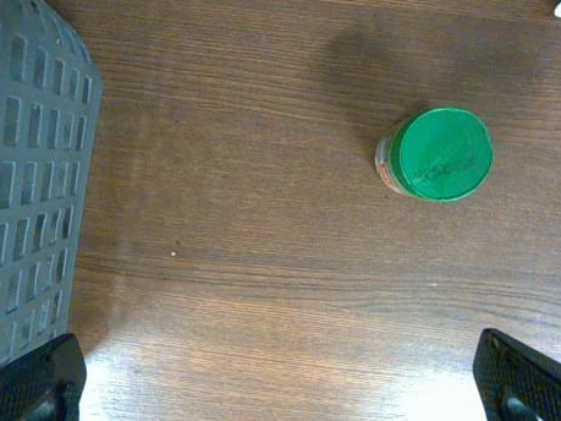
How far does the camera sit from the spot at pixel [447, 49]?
35cm
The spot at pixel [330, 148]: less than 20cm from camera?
No
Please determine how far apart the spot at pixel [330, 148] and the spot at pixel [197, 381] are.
26cm
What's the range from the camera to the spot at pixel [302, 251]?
37cm
